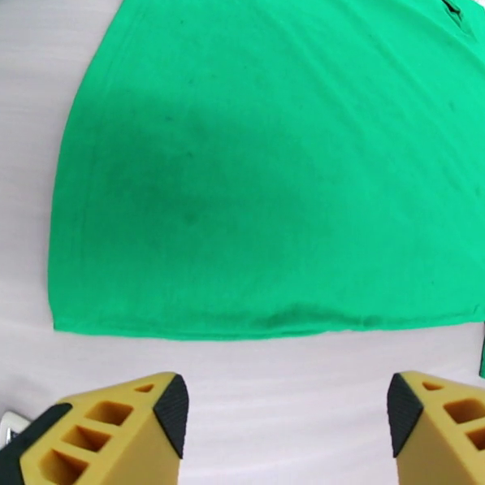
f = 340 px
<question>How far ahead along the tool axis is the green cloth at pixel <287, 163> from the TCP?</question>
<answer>157 millimeters along the approach axis.</answer>
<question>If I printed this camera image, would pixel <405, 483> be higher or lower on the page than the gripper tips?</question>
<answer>In the camera image, pixel <405, 483> appears lower than the gripper tips.</answer>
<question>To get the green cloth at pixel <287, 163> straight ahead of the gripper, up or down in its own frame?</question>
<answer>It's up in the gripper's frame.</answer>
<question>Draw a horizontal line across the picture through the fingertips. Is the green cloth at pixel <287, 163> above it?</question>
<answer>Yes.</answer>
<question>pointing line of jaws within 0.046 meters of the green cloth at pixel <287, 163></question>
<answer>Yes</answer>
